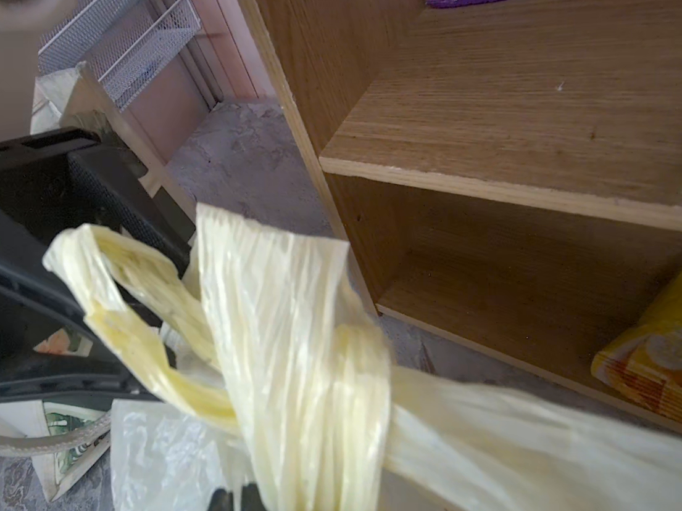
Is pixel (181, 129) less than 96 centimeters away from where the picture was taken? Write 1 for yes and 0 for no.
1
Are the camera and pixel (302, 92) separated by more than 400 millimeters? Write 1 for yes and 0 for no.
0
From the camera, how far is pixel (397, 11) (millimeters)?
281 millimeters
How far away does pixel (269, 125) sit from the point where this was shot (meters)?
0.620 meters
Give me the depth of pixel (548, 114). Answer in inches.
8.6 inches
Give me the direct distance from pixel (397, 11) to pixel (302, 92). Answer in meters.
0.097 meters
